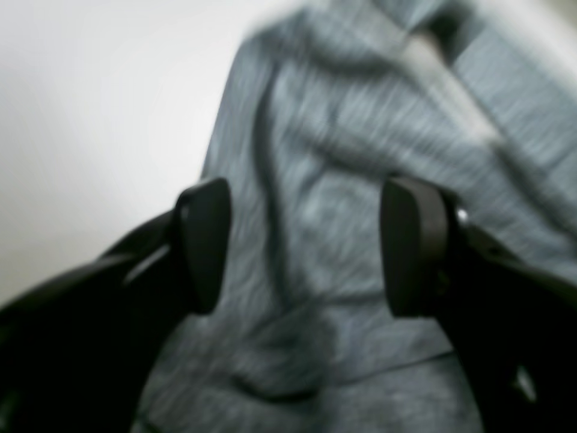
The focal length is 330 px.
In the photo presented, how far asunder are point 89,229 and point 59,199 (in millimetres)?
19

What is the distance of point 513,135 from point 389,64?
0.399 ft

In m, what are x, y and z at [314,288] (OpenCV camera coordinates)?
(0.014, 0.038, 0.169)

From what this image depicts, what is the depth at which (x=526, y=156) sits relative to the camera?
0.255m

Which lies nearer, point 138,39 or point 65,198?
point 65,198

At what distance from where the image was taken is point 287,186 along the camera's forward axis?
0.605 feet

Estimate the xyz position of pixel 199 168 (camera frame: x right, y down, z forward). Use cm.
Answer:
(-4.6, -2.5, 17.4)

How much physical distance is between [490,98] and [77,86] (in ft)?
0.973

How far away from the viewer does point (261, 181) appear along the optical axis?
7.13 inches

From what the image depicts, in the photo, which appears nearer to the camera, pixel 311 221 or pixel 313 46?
pixel 311 221

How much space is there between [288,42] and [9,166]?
0.172 m

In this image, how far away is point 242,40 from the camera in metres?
0.212

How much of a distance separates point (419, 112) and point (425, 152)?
35 millimetres

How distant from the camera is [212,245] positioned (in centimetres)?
9.9

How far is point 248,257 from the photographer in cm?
16.5

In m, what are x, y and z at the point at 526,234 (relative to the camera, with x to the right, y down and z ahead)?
(0.174, 0.013, 0.226)

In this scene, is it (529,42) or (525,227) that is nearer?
(525,227)

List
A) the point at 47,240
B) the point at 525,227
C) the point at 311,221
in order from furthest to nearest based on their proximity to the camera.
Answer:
the point at 525,227 → the point at 311,221 → the point at 47,240

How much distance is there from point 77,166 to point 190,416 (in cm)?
12.2

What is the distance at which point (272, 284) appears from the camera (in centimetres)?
16.4

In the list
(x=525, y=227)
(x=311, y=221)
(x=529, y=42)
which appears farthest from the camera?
(x=529, y=42)

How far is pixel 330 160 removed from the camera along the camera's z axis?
0.198 m

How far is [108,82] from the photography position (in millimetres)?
175
